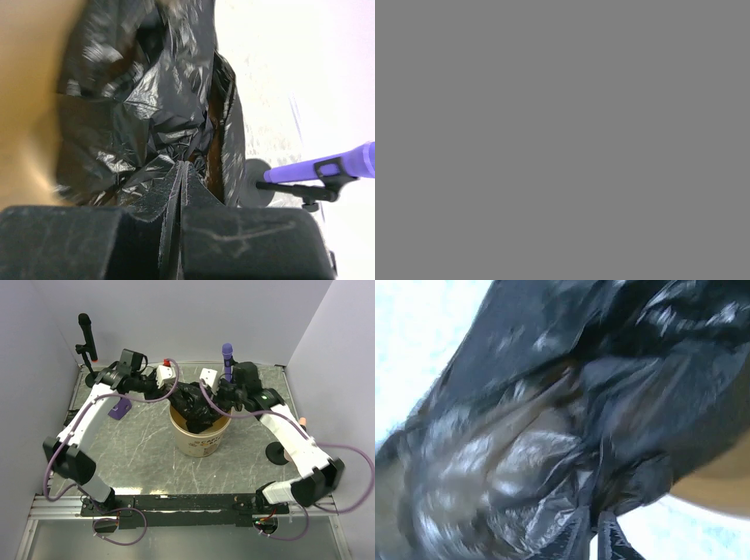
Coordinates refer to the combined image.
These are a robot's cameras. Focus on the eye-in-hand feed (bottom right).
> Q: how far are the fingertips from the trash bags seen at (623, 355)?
2.3 in away.
